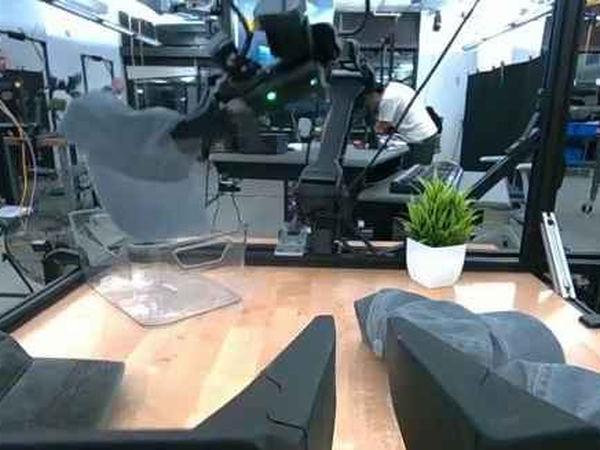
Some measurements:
The depth of the hat at column 146, row 167 is 0.560 meters.
To fit around the hat at column 146, row 167, the fingers should spread 0.127 meters.
The estimated length of the hat at column 146, row 167 is 0.202 meters.
